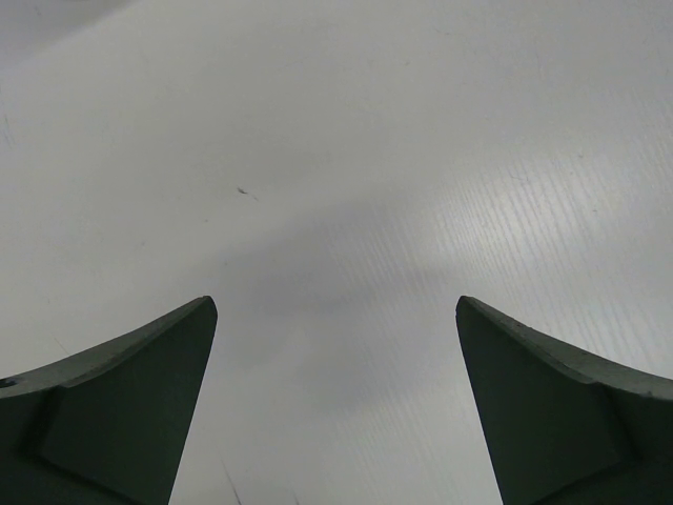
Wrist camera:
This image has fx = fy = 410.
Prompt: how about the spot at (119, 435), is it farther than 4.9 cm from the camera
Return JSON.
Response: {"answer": true}

